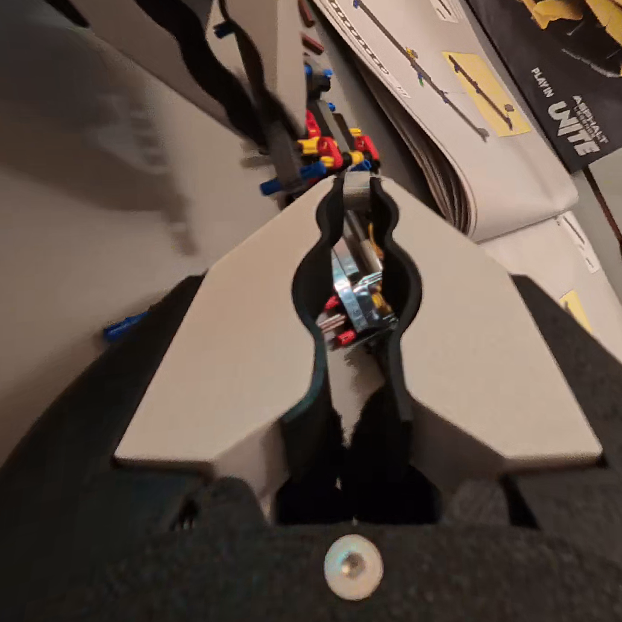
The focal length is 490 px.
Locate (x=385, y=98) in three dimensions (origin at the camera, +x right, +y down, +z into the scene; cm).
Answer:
(4.5, -12.7, 26.7)

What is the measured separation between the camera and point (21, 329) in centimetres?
14.9

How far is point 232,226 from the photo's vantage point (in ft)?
0.647

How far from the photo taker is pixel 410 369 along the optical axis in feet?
0.253

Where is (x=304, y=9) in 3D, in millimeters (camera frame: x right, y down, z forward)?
(-3, -176, 259)

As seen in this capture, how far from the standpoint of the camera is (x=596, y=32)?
34.9 centimetres

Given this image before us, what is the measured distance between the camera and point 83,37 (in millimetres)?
184

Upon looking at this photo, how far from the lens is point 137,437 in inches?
2.87

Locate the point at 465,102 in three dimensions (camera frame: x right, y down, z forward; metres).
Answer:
(0.116, -0.157, 0.331)

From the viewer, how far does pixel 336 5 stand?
28.1 cm

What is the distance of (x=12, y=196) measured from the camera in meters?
0.156

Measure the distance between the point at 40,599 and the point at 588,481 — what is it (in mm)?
63

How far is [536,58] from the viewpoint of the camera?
387mm
